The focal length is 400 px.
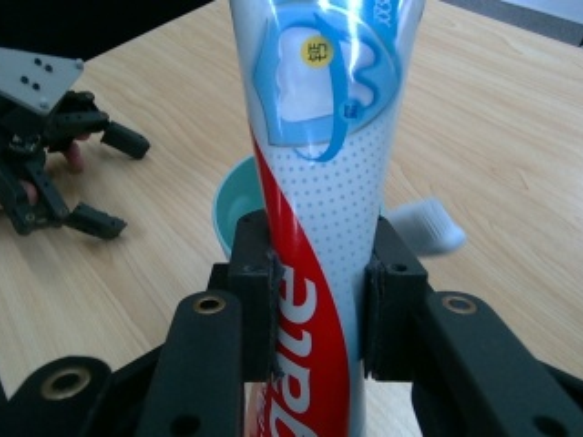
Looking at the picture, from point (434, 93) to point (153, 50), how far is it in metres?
0.339

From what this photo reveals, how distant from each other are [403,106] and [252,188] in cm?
22.7

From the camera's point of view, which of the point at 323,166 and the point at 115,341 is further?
the point at 115,341

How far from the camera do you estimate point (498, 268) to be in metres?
0.284

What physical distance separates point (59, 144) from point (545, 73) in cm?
47.3

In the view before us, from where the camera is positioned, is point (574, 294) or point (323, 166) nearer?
point (323, 166)

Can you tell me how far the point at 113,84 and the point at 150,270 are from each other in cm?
26.7

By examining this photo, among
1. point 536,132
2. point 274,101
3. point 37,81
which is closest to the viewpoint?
point 274,101

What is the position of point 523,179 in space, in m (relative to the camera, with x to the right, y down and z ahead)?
(0.189, -0.032, 0.331)

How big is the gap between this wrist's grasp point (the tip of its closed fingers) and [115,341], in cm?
21.4

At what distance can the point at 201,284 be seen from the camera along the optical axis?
0.949 feet

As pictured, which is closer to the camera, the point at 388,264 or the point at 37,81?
the point at 388,264

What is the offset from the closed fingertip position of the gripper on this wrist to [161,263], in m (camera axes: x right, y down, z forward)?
(-0.105, 0.028, 0.190)

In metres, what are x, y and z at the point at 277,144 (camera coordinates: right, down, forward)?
(-0.002, -0.013, 0.069)

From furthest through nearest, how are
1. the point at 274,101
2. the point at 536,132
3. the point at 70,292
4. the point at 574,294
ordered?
the point at 536,132
the point at 70,292
the point at 574,294
the point at 274,101

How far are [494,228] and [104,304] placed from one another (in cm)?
29.6

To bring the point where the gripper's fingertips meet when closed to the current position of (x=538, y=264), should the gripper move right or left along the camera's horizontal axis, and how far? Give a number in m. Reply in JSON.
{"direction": "right", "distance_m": 0.169}

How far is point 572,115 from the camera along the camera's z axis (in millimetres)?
371

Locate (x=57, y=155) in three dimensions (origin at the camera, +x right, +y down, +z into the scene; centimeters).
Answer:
(-23.5, -6.3, 38.5)

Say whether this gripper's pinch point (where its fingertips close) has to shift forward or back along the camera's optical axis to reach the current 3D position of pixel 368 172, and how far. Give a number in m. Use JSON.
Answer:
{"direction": "back", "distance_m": 0.042}

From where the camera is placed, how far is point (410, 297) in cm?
7.5

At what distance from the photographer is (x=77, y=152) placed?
1.176 feet

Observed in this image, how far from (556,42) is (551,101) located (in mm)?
104

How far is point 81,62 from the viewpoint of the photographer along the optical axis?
27.5 centimetres

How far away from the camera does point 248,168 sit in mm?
225

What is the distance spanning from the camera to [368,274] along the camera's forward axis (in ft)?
0.255

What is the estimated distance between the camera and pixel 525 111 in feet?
1.240
